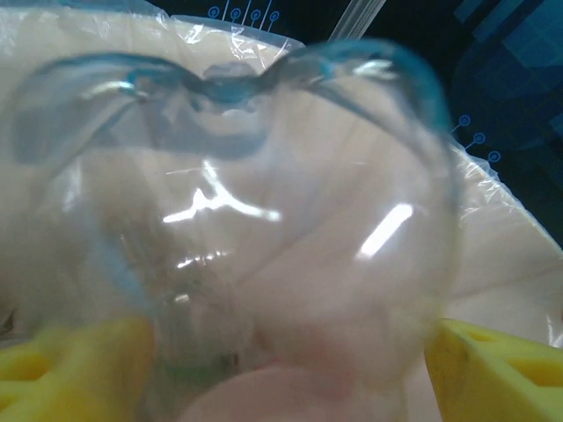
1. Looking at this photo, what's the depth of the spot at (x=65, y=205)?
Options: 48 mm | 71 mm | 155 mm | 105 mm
105 mm
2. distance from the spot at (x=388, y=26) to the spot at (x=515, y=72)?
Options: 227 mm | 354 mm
227 mm
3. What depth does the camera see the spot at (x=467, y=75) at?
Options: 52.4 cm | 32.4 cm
52.4 cm
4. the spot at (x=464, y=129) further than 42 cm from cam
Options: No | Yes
Yes
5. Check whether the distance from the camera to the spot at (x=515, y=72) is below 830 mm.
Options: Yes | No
Yes
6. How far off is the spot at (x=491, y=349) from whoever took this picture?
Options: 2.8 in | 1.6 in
2.8 in
